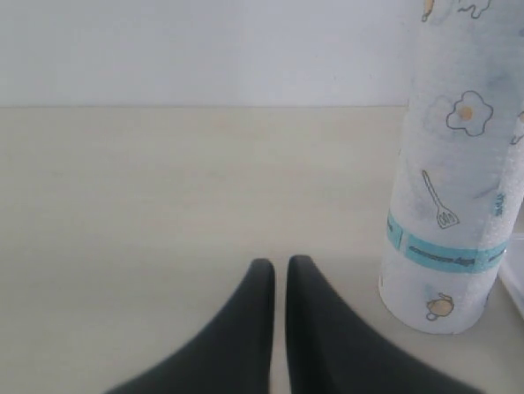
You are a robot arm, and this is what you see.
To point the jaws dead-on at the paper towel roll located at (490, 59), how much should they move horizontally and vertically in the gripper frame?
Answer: You'd move 10.3 cm to the right and 5.7 cm up.
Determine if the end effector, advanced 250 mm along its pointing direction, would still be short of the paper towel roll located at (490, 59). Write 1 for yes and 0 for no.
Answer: 0
